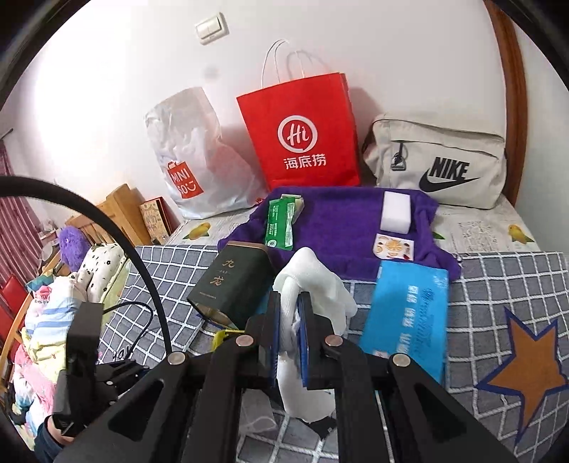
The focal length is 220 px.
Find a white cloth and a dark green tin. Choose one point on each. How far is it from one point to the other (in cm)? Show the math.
White cloth: at (320, 285), depth ≈ 11.7 cm
Dark green tin: at (231, 285), depth ≈ 26.9 cm
Difference across the image ≈ 9.6 cm
Depth difference = 26.9 - 11.7 = 15.2 cm
Total distance = sqrt(difference across the image^2 + depth difference^2) = sqrt(9.6^2 + 15.2^2) = 18.0 cm
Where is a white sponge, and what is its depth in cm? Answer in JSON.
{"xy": [397, 213], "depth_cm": 33.3}
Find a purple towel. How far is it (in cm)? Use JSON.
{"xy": [338, 221], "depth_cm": 40.8}
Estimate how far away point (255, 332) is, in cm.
8.7
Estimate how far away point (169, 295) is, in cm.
36.6
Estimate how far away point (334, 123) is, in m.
0.38
